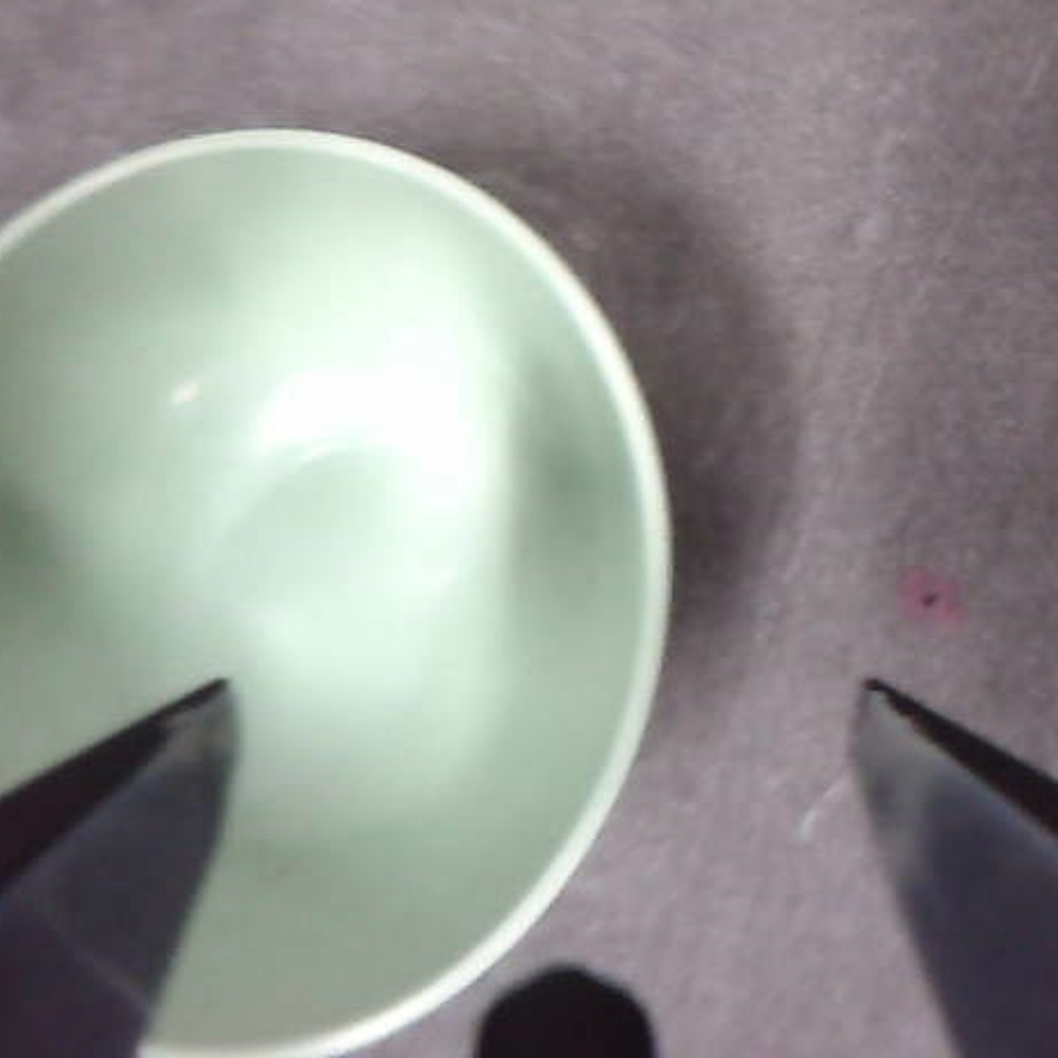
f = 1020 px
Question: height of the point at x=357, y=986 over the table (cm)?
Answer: 5.9 centimeters

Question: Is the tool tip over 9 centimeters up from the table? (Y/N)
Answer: N

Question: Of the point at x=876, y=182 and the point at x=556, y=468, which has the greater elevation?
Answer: the point at x=556, y=468

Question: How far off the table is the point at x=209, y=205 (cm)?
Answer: 4.7 centimeters

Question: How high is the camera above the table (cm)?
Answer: 19.5 centimeters

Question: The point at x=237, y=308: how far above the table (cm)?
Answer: 2.8 centimeters

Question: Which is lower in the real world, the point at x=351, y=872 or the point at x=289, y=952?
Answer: the point at x=351, y=872

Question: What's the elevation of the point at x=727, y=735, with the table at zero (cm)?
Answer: 0.0 centimeters

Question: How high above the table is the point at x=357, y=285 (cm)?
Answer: 2.8 centimeters

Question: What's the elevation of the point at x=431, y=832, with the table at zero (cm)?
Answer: 2.5 centimeters

